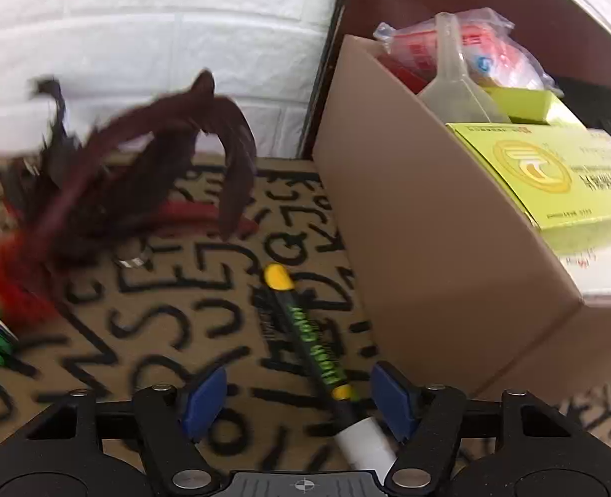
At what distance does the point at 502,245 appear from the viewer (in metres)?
0.114

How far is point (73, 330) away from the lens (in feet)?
0.534

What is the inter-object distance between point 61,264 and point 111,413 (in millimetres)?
123

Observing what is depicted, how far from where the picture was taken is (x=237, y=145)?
6.60 inches

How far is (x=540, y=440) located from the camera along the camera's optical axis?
0.060 m

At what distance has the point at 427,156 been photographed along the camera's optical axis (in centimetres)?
15.9

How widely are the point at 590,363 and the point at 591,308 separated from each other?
78 millimetres

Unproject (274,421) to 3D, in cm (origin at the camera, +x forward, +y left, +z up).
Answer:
(15.9, 1.4, -7.9)

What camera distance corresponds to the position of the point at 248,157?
0.168 m

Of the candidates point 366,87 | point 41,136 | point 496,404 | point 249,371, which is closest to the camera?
point 496,404

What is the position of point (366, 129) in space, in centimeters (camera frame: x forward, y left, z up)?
(22.7, -3.8, 7.6)

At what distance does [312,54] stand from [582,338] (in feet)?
0.942

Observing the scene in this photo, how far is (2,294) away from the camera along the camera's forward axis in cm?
13.3

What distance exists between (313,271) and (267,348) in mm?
64

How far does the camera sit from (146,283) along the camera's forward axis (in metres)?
0.197

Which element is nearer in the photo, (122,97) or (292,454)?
(292,454)

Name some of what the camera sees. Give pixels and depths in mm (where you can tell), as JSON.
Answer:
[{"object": "cardboard box", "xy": [437, 262], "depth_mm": 152}, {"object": "clear funnel", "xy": [457, 76]}, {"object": "small metal ring", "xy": [135, 261]}, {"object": "marker pen", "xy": [312, 337], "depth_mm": 186}, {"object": "dark-feathered shuttlecock", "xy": [127, 191], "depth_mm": 195}]
